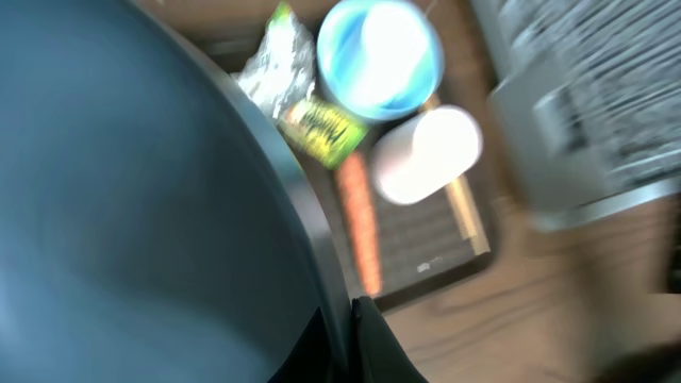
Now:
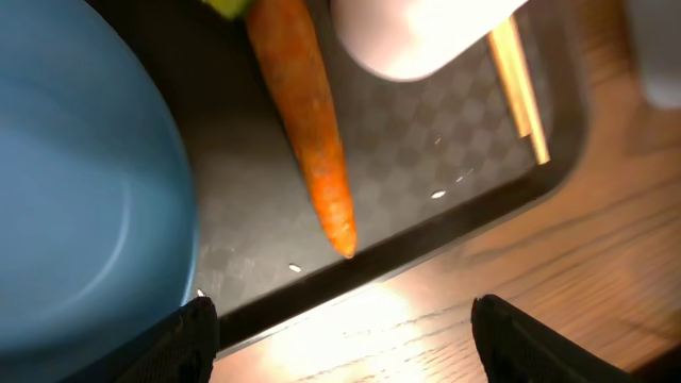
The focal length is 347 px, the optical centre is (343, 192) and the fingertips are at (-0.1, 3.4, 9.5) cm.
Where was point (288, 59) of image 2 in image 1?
[354, 189]
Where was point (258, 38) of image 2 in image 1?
[339, 179]
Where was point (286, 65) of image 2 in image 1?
[352, 191]
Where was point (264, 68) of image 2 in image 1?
[340, 192]
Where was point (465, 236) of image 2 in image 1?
[436, 291]
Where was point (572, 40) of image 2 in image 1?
[490, 191]
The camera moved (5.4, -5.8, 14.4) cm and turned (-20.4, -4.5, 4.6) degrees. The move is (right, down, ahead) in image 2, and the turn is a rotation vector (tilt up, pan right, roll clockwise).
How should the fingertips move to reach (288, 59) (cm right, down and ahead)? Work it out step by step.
Match in image 1: (354, 189)
Lens distortion: small
Corrected for the turn = (354, 189) rotated by (20.4, 4.5, -4.6) degrees = (378, 57)
Shift in x = 378 − 288 = 90 px
Pixels from centre = 378 − 343 = 35 px
Depth = (focal length × move right − pixels from centre × move ahead) / shift = (347 × 5.4 − 35 × 14.4) / 90 = (1873.8 − 504) / 90 = 1369.8 / 90 = 15.2 cm
Right of the camera = (x − centre x) × depth / focal length = (288 − 343) × 15.2 / 347 = -2.4 cm
Down from the camera = (y − centre y) × depth / focal length = (59 − 192) × 15.2 / 347 = -5.8 cm
From the fingertips = (right, down, depth) − fingertips = (-2.4, -5.8, 15.2) − (-0.1, 3.4, 9.5) = (-2.3, -9.2, 5.7) cm
Between the fingers? no
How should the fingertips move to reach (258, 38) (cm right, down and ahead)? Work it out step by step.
Match in image 1: (339, 179)
Lens distortion: small
Corrected for the turn = (339, 179) rotated by (20.4, 4.5, -4.6) degrees = (361, 47)
Shift in x = 361 − 258 = 103 px
Pixels from centre = 361 − 343 = 18 px
Depth = (focal length × move right − pixels from centre × move ahead) / shift = (347 × 5.4 − 18 × 14.4) / 103 = (1873.8 − 259.2) / 103 = 1614.6 / 103 = 15.7 cm
Right of the camera = (x − centre x) × depth / focal length = (258 − 343) × 15.7 / 347 = -3.8 cm
Down from the camera = (y − centre y) × depth / focal length = (38 − 192) × 15.7 / 347 = -7.0 cm
From the fingertips = (right, down, depth) − fingertips = (-3.8, -7.0, 15.7) − (-0.1, 3.4, 9.5) = (-3.7, -10.4, 6.2) cm
Between the fingers? no
